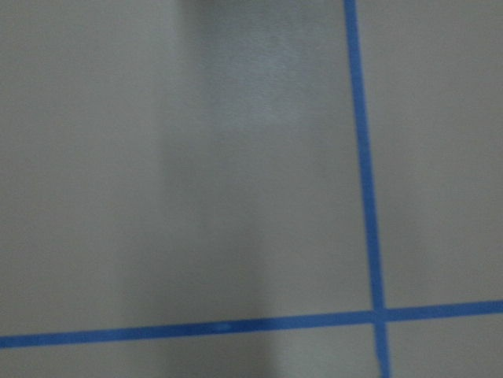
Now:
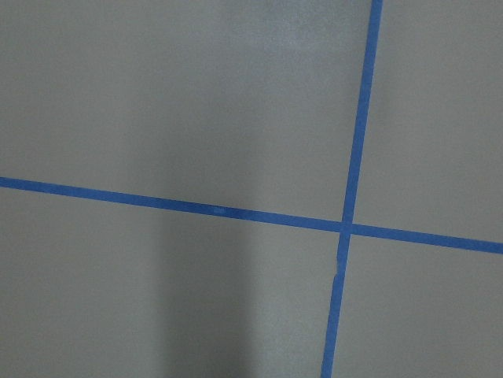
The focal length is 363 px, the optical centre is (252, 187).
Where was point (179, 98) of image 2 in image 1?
[155, 203]
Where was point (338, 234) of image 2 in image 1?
[371, 325]
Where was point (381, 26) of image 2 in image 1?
[364, 79]
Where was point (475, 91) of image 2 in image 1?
[486, 129]
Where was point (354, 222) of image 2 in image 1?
[386, 307]
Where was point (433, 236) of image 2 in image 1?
[483, 305]
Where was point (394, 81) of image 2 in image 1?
[394, 135]
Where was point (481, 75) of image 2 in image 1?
[489, 110]
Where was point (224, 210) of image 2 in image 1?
[231, 324]
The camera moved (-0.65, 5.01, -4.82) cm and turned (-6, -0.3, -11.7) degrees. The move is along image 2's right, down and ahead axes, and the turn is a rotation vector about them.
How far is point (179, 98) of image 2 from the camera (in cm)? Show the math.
Match in image 1: (155, 203)
Lens distortion: small
Without the rotation = (155, 203) rotated by (6, 0.3, 11.7) degrees = (159, 145)
Shift in y = 145 - 98 = 47 px
Pixels from centre = 145 - 187 = -42 px
Depth = (focal length × move down - pixels from centre × move ahead) / shift = (363 × 5.01 - (-42) × (-4.82)) / 47 = (1818.63 - 202.44) / 47 = 1616.19 / 47 = 34.4 cm
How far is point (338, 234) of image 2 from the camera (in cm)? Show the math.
Match in image 1: (371, 325)
Lens distortion: small
Without the rotation = (371, 325) rotated by (6, 0.3, 11.7) degrees = (343, 304)
Shift in y = 304 - 234 = 70 px
Pixels from centre = 304 - 187 = 117 px
Depth = (focal length × move down - pixels from centre × move ahead) / shift = (363 × 5.01 - 117 × (-4.82)) / 70 = (1818.63 - (-563.94)) / 70 = 2382.57 / 70 = 34.0 cm
